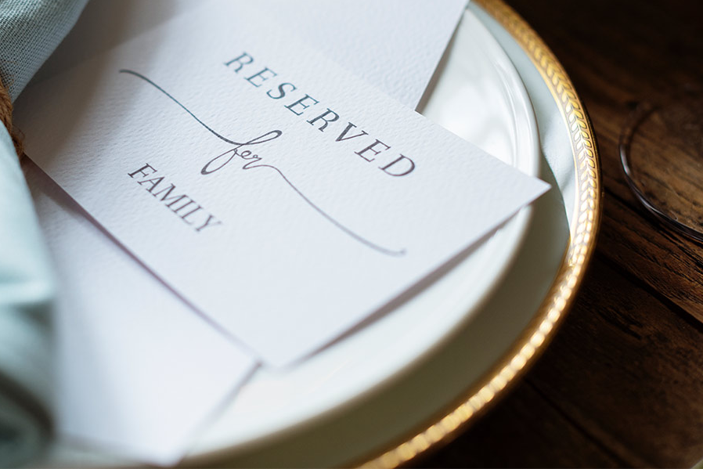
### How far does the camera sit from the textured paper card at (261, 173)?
Roughly 26.4 cm

